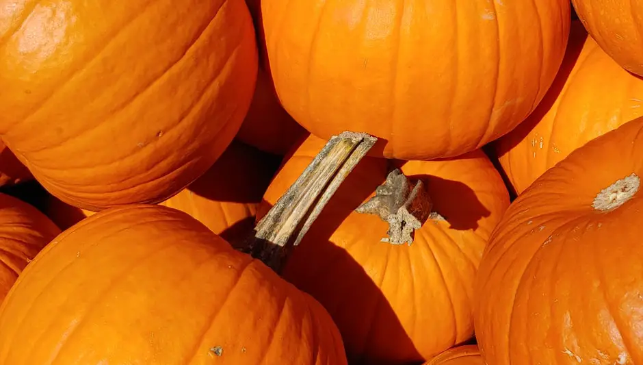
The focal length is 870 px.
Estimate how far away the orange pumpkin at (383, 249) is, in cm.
65.0
